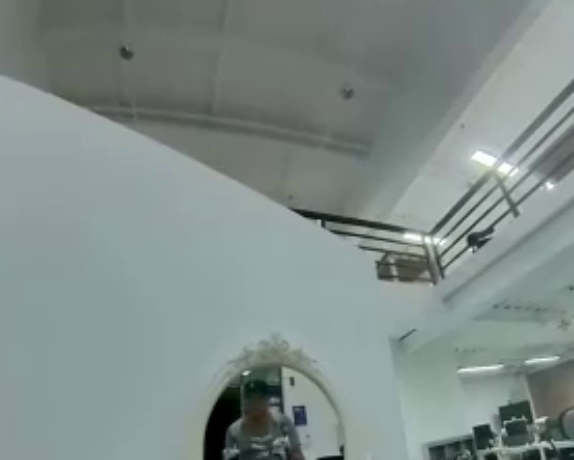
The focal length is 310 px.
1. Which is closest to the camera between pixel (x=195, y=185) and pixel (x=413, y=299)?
pixel (x=195, y=185)
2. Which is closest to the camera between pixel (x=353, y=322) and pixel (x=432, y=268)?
pixel (x=353, y=322)
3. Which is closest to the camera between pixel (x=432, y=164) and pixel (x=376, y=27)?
pixel (x=376, y=27)
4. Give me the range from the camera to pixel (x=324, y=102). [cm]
497 centimeters
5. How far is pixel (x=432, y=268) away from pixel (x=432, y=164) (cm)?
242 centimeters
